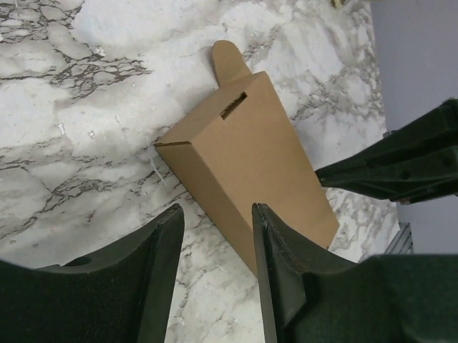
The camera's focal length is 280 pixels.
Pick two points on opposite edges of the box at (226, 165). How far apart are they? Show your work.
Physical span ≈ 10.3 cm
Edge pixels: (184, 186), (294, 133)
Apparent span = √((294 - 184)² + (186 - 133)²) = 122 px
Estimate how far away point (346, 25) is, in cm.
47.7
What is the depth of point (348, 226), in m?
0.451
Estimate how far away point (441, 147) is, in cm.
22.1
